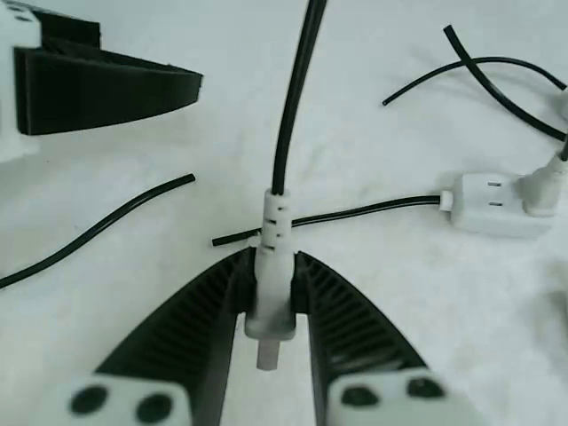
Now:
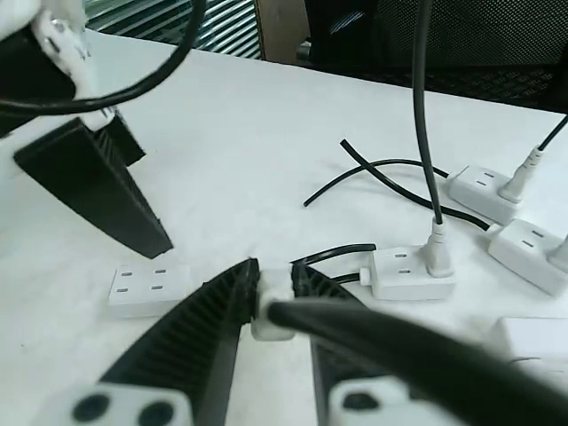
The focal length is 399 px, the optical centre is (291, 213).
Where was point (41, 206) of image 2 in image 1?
hidden
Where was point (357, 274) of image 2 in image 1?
[437, 197]
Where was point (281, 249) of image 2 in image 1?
[349, 156]
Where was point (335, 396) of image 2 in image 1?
on the gripper
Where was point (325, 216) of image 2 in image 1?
[407, 120]
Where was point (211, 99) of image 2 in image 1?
out of view
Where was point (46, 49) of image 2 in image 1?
out of view
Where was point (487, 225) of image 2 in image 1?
out of view
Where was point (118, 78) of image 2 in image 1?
out of view
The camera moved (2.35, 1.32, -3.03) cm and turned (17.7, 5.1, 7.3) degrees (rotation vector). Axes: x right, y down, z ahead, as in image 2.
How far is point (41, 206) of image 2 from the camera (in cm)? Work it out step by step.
Match in image 1: hidden, so can't triangulate
Estimated depth ≈ 33.7 cm
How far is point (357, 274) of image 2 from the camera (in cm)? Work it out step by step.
Match in image 1: (437, 197)
Lens distortion: small
Without the rotation = (437, 197) rotated by (-17.7, -5.1, -7.3) degrees = (406, 305)
Parallax in x = 406 - 357 = 49 px
Pixels from centre = 406 - 291 = 115 px
Depth = (focal length × move right - pixels from centre × move ahead) / parallax = (399 × 2.35 - 115 × (-3.03)) / 49 = (937.65 - (-348.45)) / 49 = 1286.1 / 49 = 26.2 cm
